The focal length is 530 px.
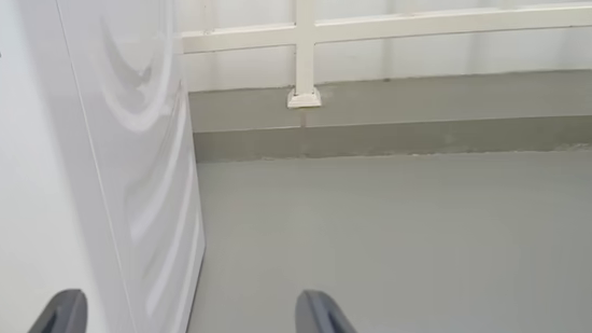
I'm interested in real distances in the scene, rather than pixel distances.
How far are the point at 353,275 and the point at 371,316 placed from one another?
0.09 metres

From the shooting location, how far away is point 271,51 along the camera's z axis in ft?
3.88

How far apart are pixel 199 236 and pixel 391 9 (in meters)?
0.64

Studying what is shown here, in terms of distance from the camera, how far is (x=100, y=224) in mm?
375

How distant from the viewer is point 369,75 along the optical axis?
1263 mm

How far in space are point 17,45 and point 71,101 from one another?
0.193 feet

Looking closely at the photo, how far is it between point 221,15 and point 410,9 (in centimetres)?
36.9

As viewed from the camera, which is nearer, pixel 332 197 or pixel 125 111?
pixel 125 111

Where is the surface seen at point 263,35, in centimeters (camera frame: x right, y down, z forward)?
(-6.9, -26.2, 109.6)

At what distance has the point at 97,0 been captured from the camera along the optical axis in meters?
0.38

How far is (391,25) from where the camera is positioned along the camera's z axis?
1.12m

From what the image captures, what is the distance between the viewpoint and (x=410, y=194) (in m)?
1.01

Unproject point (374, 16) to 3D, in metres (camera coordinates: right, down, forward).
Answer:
(0.148, -0.297, 1.149)

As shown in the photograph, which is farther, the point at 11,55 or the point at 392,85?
the point at 392,85

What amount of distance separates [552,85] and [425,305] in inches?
27.20

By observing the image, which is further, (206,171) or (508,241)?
(206,171)

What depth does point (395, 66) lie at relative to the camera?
1256 mm

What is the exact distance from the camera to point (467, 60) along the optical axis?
125.9 cm

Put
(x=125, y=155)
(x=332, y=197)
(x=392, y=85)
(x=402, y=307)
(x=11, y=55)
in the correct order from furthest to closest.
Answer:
1. (x=392, y=85)
2. (x=332, y=197)
3. (x=402, y=307)
4. (x=125, y=155)
5. (x=11, y=55)

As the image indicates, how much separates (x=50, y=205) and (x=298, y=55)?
843mm

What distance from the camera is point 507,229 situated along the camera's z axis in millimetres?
900

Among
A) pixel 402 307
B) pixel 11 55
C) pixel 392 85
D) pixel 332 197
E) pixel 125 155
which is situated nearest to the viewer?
pixel 11 55

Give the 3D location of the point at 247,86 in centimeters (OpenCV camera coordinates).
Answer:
(-11.3, -18.0, 122.5)
